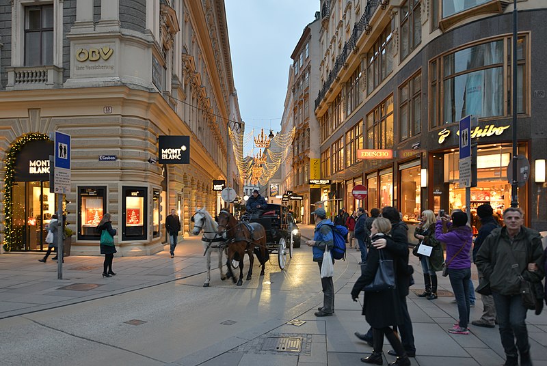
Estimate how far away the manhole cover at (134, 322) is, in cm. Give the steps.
Edges: (123, 322), (147, 322)
Real size ~ 38.2 cm
Apparent size = 147 - 123 = 24 px
Focal length ~ 430 px
Distance from the camera = focal length * real size / apparent size = 430 * 38.2 / 24 = 684.4 cm
